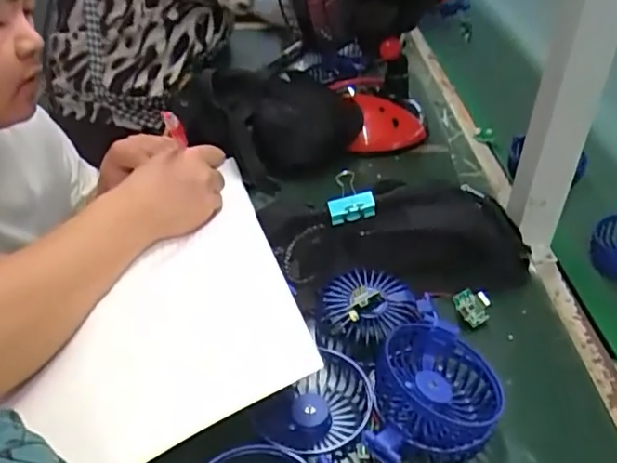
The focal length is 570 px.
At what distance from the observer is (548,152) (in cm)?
52.0

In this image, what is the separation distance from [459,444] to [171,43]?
81.5 centimetres

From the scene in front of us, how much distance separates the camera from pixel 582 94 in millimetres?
483

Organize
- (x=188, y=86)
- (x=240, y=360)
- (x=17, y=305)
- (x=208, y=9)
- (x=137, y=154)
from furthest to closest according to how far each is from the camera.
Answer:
(x=208, y=9) → (x=188, y=86) → (x=137, y=154) → (x=240, y=360) → (x=17, y=305)

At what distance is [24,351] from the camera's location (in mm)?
470

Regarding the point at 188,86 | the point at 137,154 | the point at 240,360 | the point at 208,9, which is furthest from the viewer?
the point at 208,9

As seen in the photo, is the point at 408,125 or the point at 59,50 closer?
the point at 408,125

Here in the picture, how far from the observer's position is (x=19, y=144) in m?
0.754

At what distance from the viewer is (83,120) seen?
100.2 centimetres

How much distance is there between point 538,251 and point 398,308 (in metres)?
0.187

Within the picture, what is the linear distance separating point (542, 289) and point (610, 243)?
0.110 m

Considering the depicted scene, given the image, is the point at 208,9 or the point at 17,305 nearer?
the point at 17,305

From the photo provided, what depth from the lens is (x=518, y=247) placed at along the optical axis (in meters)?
0.536

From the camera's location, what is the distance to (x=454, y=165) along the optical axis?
0.711m

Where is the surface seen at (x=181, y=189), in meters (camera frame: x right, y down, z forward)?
(-0.125, -0.042, 0.568)

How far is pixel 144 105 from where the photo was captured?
0.980 m

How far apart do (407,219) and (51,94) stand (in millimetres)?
736

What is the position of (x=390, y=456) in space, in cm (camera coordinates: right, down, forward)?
(5.4, 14.8, 37.8)

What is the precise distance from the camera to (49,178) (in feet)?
2.600

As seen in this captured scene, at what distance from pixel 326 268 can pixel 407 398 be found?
0.169 metres

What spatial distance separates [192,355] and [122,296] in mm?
100

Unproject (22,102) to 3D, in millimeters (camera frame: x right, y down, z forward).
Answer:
(-300, -135, 603)
